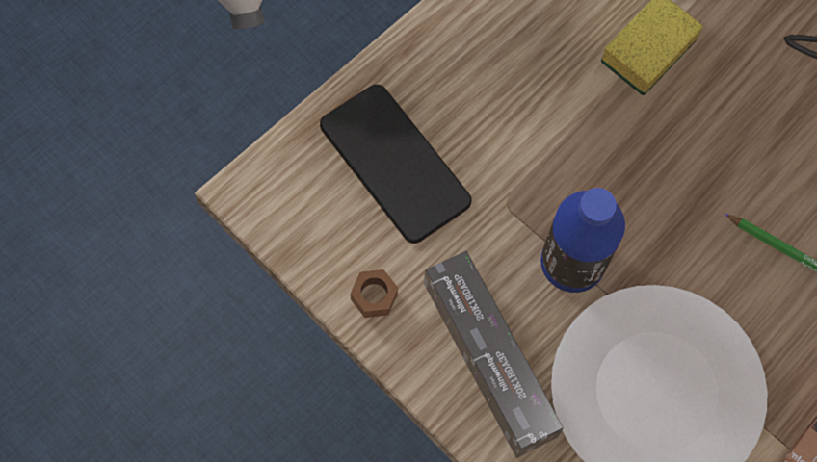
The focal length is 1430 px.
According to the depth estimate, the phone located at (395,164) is 1.36 m from the camera.
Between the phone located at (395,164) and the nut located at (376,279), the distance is 0.12 m.
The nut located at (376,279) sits 1.32 m from the camera.
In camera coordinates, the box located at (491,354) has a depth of 1.27 m.
